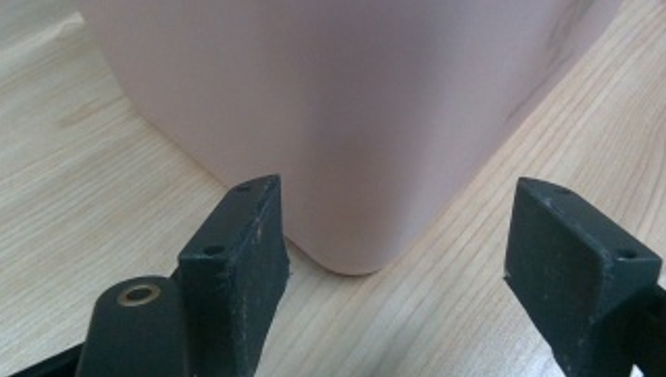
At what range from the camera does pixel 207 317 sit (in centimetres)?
7.2

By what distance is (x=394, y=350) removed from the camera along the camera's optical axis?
0.485ft

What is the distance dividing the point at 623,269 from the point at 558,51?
12.6cm

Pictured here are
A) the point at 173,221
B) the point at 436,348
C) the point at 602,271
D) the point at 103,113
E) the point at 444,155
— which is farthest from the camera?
the point at 103,113

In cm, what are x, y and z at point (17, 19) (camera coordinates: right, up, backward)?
(-16.7, 8.9, -24.9)

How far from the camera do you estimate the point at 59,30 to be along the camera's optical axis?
0.244m

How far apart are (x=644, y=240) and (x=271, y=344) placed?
0.147 metres

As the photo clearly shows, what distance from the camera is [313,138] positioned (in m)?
0.109

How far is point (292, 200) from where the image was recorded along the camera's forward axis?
0.419 ft

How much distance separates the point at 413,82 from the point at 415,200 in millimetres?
48

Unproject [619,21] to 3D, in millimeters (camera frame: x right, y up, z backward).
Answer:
(164, 96, -251)

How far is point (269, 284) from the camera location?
0.093 meters

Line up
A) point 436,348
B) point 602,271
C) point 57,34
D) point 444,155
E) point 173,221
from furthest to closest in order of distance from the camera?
point 57,34 → point 173,221 → point 436,348 → point 444,155 → point 602,271

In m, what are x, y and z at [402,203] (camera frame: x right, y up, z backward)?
(0.019, -0.004, -0.124)

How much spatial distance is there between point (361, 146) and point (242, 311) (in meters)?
0.046

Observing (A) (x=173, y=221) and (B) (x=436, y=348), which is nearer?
(B) (x=436, y=348)

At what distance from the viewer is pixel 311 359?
14.7 cm

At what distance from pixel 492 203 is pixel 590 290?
0.111 meters

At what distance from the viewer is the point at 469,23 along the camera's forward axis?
85 mm

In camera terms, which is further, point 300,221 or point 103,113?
point 103,113

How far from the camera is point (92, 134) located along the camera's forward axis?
0.661 ft

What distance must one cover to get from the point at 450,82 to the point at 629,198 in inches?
5.28

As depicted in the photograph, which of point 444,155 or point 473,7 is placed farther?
point 444,155
